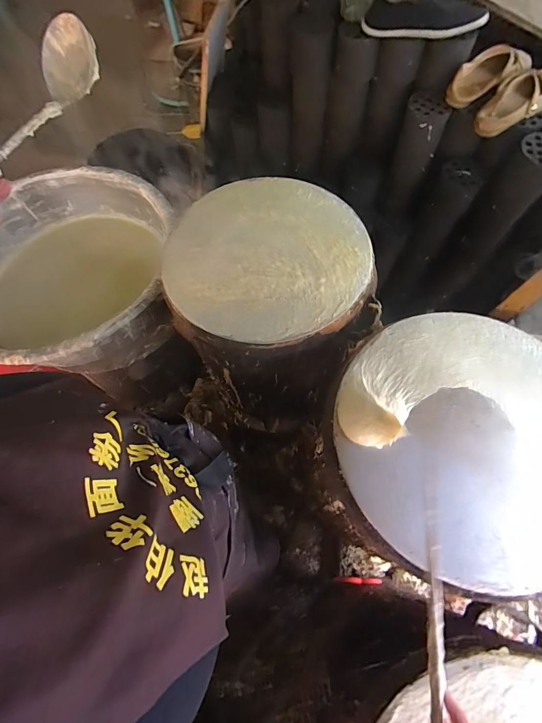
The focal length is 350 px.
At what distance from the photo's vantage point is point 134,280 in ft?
3.646

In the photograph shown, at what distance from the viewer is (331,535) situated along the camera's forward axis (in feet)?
3.312

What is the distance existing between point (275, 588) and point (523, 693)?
931 mm

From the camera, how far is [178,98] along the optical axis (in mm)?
1973

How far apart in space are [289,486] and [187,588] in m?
1.009

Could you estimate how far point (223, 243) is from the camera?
63.9 centimetres

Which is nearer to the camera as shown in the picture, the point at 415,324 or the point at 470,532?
the point at 470,532

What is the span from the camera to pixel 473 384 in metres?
0.503

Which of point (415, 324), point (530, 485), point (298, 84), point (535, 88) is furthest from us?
point (298, 84)

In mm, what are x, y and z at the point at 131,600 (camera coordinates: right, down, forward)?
(-93, 159, 232)

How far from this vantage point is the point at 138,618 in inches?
9.13

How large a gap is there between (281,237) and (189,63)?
5.305 ft

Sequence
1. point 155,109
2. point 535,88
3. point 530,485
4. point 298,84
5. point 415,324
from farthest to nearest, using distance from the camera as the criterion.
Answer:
point 155,109
point 298,84
point 535,88
point 415,324
point 530,485

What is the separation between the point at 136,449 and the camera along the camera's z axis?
356mm

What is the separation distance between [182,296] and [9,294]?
2.467ft

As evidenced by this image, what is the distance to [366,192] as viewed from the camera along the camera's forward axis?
101.1cm

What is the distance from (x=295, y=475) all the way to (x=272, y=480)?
10.0 centimetres

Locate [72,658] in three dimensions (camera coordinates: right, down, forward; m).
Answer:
(-0.109, 0.162, 0.191)

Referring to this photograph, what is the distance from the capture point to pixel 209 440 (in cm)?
52.1

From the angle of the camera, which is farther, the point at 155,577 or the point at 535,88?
the point at 535,88

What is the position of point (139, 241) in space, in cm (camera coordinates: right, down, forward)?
(-40.4, -36.8, 107.0)

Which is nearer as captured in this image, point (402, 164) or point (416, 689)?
point (416, 689)

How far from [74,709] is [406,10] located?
3.773ft
